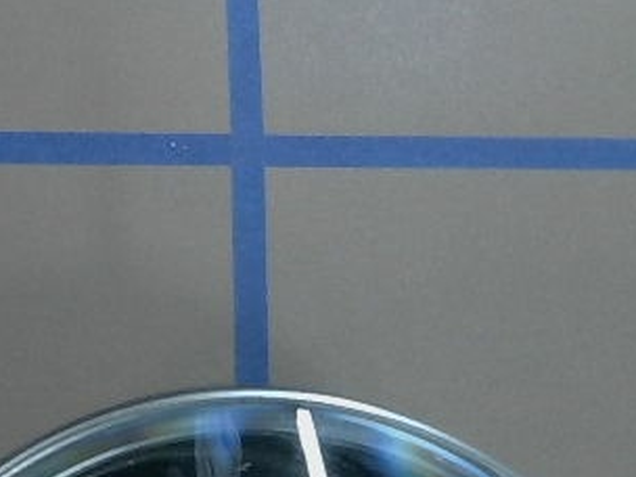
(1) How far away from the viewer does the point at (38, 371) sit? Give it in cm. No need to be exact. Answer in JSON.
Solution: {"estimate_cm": 27}
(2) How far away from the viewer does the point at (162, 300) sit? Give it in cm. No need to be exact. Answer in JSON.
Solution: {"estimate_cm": 28}
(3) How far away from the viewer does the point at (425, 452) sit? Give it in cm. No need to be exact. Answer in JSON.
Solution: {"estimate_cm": 22}
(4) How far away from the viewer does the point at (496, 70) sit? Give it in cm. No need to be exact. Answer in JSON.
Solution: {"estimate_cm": 32}
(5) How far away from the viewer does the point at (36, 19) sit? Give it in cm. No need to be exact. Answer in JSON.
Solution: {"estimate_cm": 29}
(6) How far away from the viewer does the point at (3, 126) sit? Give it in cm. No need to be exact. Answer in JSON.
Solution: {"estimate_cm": 28}
